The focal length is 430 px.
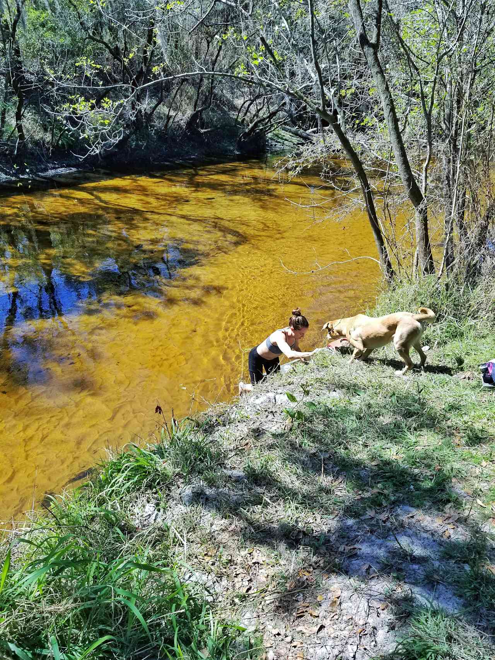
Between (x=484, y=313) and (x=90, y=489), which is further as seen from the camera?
(x=484, y=313)

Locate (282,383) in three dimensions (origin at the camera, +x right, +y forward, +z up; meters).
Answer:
(0.39, 4.81, -0.60)

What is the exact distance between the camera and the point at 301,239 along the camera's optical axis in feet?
38.0

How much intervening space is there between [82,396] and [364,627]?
471cm

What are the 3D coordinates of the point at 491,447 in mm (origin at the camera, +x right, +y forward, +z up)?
(1898, 3334, -914)

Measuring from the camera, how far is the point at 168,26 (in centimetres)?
1138

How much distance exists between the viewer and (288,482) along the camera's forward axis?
3271 mm

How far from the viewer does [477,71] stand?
5.28 meters

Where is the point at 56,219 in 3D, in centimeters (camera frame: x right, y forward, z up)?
(-574, 1288, 333)

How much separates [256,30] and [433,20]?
8.07 feet

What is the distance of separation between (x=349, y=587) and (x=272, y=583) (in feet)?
1.49

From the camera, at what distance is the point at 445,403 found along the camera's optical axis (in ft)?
12.9

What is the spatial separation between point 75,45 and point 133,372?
53.5 ft

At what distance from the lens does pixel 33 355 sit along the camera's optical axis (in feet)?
22.4

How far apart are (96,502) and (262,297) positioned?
19.0 feet

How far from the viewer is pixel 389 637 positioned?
86.4 inches

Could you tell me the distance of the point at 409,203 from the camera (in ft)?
25.5

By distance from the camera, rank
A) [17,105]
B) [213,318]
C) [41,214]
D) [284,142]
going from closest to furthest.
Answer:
1. [213,318]
2. [41,214]
3. [17,105]
4. [284,142]

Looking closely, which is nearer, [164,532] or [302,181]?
[164,532]

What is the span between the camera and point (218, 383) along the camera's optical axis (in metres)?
6.12

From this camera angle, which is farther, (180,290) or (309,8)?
(180,290)

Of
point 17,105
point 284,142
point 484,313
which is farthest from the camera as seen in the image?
point 284,142

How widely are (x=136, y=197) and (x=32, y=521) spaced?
13.8m
